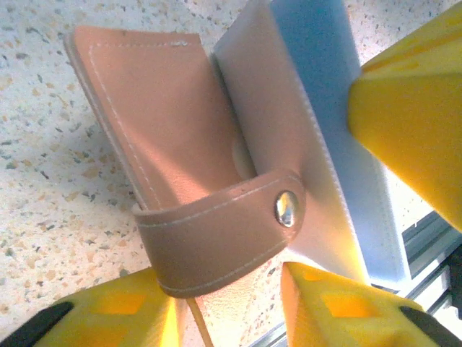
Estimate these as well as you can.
Operator: Is the pink cover at (166, 123) positioned to the left or right of the gripper in this frame?
Robot: Left
Operator: what's the forward distance to the pink cover at (166, 123) from the fingertips along the gripper's axis
(Unit: mm) A rough figure will do.
Robot: About 8 mm
Operator: Gripper-frame vertical error to the pink cover at (166, 123), in mm? A rough figure will do.
Robot: Up: 50 mm
